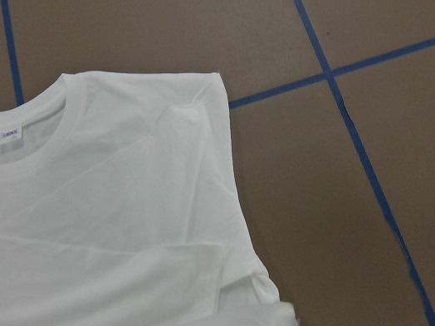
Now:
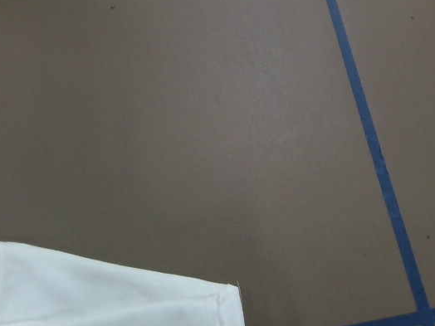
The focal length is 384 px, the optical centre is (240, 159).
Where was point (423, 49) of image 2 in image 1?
out of view
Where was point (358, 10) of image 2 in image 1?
out of view
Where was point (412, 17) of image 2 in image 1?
out of view
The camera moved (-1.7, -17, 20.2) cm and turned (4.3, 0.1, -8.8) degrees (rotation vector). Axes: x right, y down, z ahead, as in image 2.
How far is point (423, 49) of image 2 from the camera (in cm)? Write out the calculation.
In image 1: out of view, so can't triangulate
Estimated depth: about 36.6 cm
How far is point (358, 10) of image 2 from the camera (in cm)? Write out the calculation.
In image 1: out of view, so can't triangulate
Estimated depth: about 37.9 cm
